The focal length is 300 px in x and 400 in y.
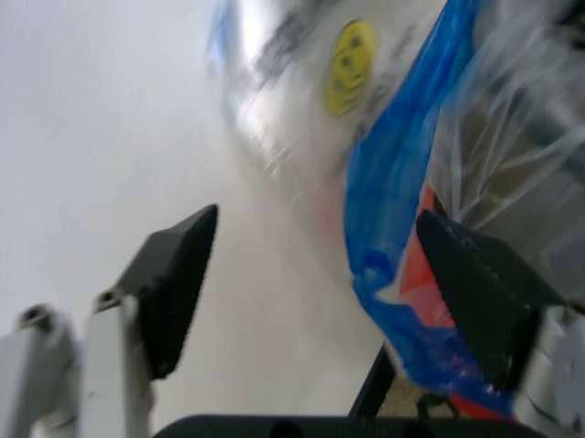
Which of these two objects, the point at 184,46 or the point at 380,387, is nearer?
the point at 184,46

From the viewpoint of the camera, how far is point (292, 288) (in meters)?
0.46

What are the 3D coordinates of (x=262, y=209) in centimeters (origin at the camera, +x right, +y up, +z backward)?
(-4.3, 1.4, -43.6)

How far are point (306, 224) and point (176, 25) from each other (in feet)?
0.85

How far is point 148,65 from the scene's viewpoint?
1.207ft

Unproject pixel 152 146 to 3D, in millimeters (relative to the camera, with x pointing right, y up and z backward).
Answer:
(-176, 71, -371)

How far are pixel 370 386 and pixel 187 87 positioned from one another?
46.7cm

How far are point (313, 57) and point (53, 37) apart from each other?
312 millimetres

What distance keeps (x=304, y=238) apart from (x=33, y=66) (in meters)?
0.34

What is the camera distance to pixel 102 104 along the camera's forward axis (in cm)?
34.7

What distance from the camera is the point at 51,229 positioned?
32.7 centimetres

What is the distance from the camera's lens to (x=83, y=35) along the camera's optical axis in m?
0.34

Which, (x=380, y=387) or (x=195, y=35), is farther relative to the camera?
(x=380, y=387)

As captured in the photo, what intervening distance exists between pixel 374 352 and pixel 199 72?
0.45 m

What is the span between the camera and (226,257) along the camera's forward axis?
1.356 feet

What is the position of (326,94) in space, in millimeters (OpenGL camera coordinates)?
(49, 137, -425)

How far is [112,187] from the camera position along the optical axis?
0.35m

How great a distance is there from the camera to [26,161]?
12.46 inches

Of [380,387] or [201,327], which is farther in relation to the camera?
[380,387]

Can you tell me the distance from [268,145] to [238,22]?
0.13 meters

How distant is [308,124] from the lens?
40.8 cm
